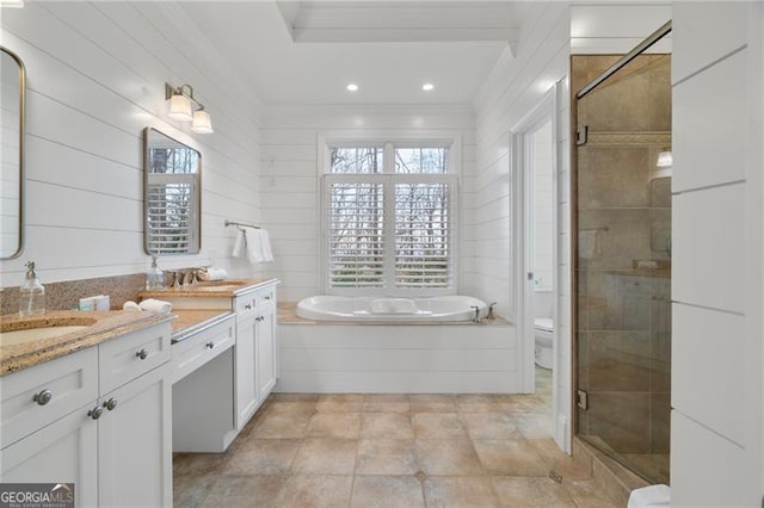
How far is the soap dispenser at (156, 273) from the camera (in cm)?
209.4
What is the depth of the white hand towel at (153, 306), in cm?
177.4
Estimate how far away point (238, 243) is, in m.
3.293
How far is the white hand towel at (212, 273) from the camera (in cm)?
271.4
